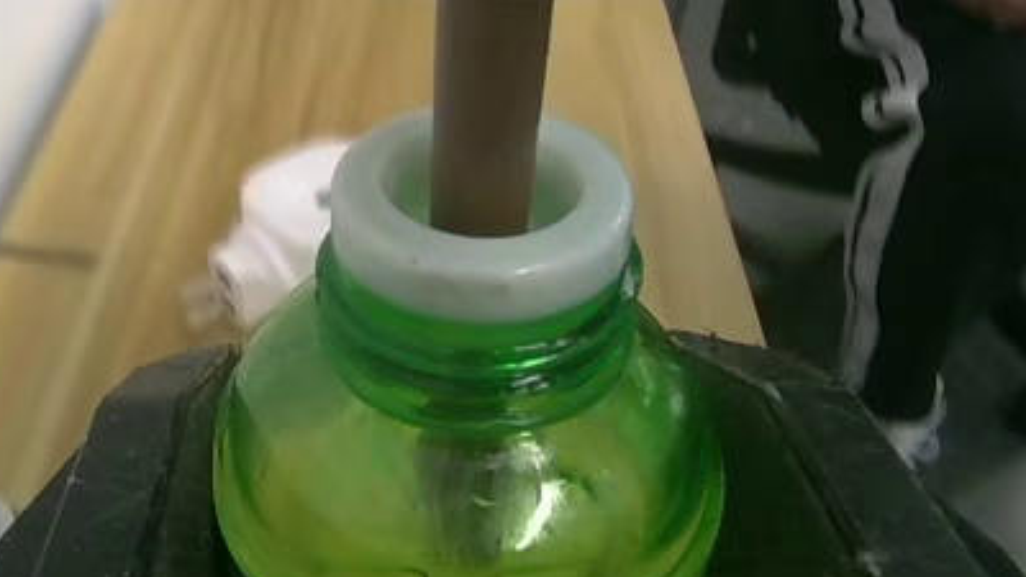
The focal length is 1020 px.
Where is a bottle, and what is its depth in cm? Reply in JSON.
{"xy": [470, 478], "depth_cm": 7.1}
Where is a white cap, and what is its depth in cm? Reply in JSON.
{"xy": [529, 278], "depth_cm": 6.3}
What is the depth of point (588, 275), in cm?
6.4
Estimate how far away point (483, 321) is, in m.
0.065
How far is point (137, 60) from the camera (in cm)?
50.7
